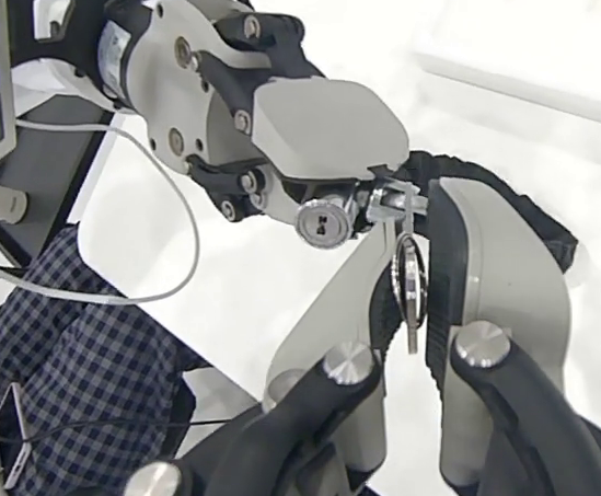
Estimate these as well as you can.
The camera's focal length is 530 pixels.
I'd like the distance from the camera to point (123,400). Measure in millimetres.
758 mm.
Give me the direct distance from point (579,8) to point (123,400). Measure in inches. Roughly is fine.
28 in.
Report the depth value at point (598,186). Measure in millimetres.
380 mm.
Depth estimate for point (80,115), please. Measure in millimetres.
1107 mm.
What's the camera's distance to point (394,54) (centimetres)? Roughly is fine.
51 cm.
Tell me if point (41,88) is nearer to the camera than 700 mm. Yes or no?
Yes.
